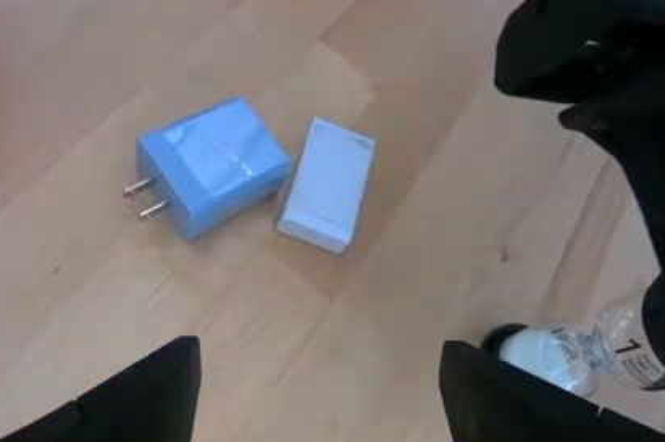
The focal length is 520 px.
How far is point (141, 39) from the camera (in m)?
0.275
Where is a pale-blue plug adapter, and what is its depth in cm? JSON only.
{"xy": [212, 165], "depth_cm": 22.8}
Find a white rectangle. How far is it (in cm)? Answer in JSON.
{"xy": [325, 184], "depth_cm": 25.5}
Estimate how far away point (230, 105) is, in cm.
24.2
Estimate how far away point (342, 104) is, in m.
0.296
